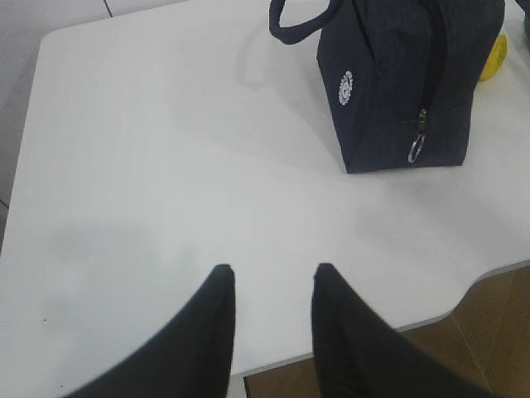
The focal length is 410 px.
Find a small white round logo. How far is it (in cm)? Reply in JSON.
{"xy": [346, 83], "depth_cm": 42.6}
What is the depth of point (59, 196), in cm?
46.7
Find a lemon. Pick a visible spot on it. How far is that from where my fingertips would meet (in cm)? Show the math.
Where the fingertips would meet: pixel (274, 306), depth ≈ 12.0 cm
Lemon: pixel (499, 57), depth ≈ 49.4 cm
Ahead = object depth - fingertip depth = 49.4 - 12.0 = 37.4 cm
Right of the fingertips ≈ 27.9 cm
Down from the fingertips ≈ -18.9 cm
Straight-line distance = √(ahead² + right² + down²) = √(37.4² + 27.9² + (-18.9)²) = 50.3 cm
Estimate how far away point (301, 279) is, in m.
0.379
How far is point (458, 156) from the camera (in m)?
0.422
